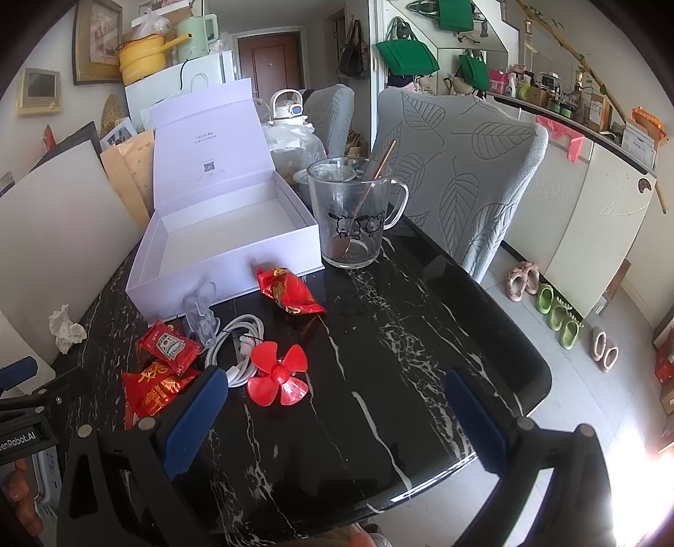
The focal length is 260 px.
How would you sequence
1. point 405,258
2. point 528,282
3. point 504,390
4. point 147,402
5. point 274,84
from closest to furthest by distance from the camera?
point 147,402, point 504,390, point 405,258, point 528,282, point 274,84

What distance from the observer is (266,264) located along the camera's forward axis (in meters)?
0.263

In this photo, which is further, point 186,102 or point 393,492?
point 186,102

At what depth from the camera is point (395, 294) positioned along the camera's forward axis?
0.875ft

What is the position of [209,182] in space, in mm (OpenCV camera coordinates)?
(-213, -185, 374)

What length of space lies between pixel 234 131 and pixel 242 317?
1.264ft

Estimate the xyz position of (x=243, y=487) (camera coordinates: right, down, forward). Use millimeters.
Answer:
(-67, 143, 139)

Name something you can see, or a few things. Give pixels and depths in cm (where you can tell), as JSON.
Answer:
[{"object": "black marble table", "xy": [400, 337], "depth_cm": 22.9}, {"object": "open white box", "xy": [236, 248]}, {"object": "grey leaf-patterned chair", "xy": [455, 168], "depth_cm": 42.0}, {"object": "spoon", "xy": [342, 244], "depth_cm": 26.8}, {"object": "coiled white cable", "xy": [245, 348]}, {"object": "red fan blade", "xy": [280, 375], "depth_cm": 18.1}]

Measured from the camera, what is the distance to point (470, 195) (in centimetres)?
40.0

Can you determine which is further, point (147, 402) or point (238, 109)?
point (238, 109)

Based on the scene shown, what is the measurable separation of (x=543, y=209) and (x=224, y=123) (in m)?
1.621

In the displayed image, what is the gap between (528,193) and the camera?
1.177 meters

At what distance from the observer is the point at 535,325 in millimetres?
1108

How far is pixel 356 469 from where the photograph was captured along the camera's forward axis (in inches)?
5.94

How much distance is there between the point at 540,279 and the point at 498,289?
0.352 metres

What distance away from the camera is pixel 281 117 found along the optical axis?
0.549 meters

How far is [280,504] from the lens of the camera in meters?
0.132

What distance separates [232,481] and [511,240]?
1881mm
